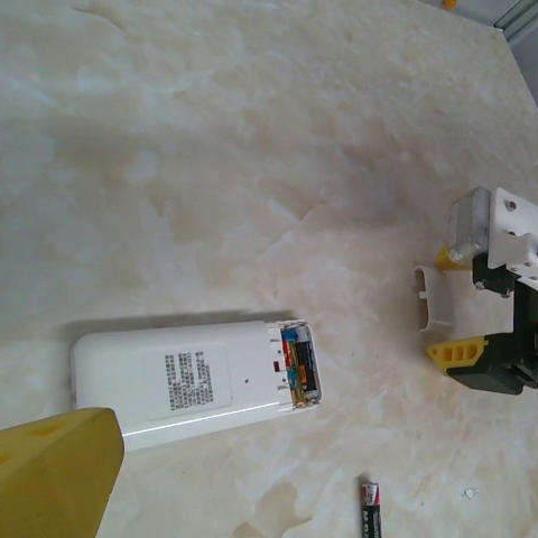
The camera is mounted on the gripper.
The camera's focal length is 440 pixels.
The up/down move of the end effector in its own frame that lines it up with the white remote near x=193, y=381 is 68mm down.
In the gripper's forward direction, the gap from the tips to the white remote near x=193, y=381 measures 97mm.
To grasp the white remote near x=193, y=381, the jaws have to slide left.
